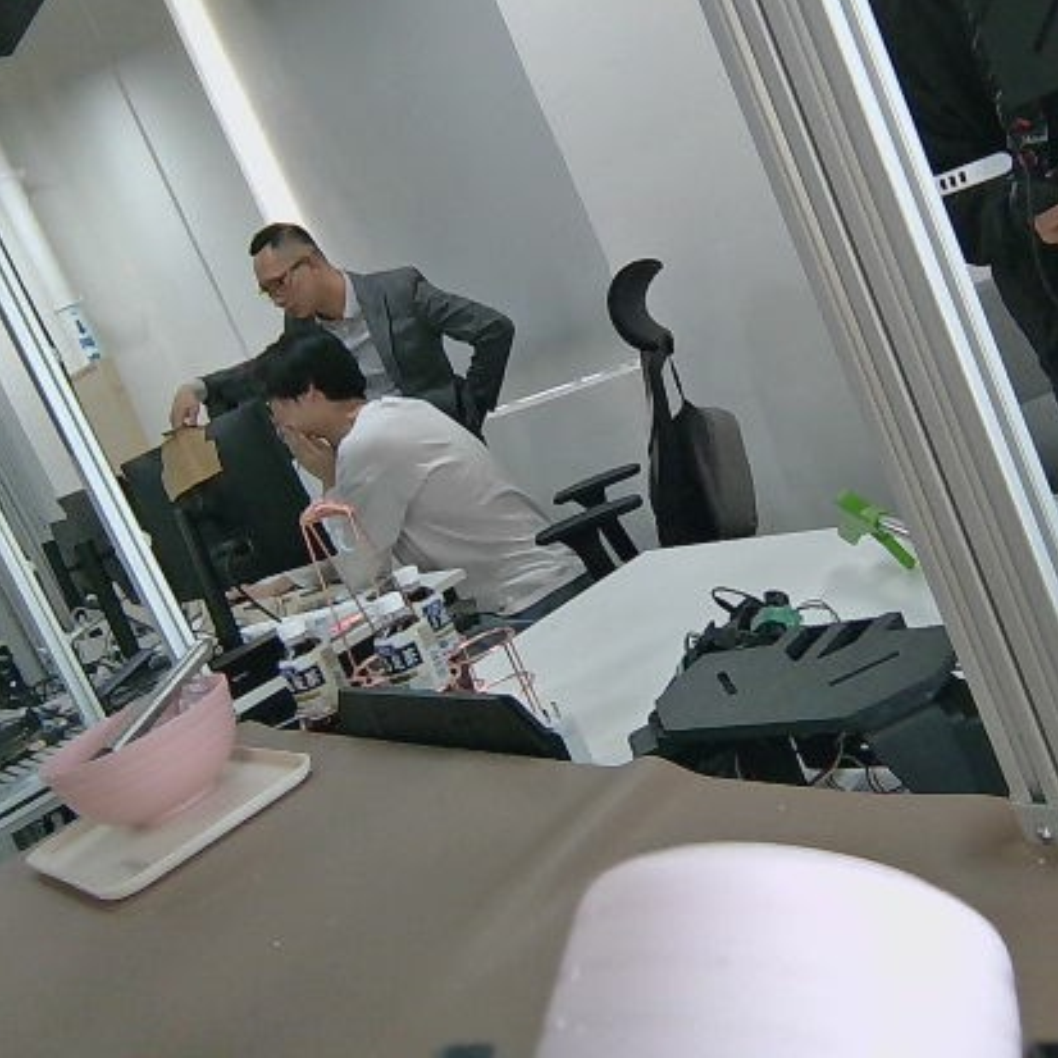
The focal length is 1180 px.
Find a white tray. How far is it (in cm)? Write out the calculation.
Location: (103, 859)
Edge pixels: (57, 878), (307, 765)
Apparent size = sqrt((307 - 57)**2 + (878 - 765)**2) = 274 px
Real size ~ 26.5 cm
Distance from the camera = focal length * real size / apparent size = 1180 * 26.5 / 274 = 114.1 cm
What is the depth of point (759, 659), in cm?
90.3
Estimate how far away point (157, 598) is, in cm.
141.7
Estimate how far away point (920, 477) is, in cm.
53.5
